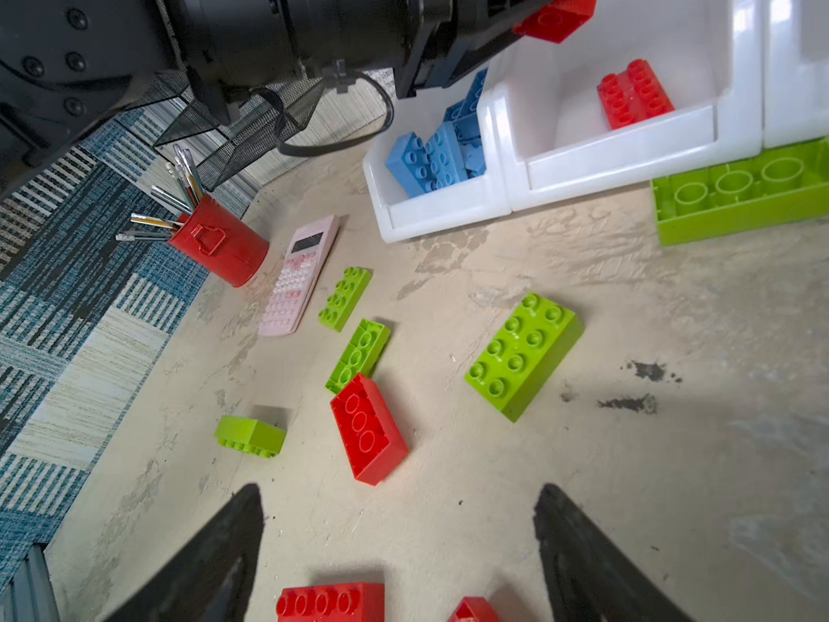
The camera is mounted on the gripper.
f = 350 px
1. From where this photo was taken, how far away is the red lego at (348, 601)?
17.9 cm, roughly.
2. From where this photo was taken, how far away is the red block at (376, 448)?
21.8 cm, roughly.
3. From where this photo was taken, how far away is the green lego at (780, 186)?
15.6 cm, roughly.
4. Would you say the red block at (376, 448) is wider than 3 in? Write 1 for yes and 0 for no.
0
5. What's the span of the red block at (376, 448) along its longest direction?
Roughly 6.6 cm.
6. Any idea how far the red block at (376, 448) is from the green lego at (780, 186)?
Looks like 23.6 cm.
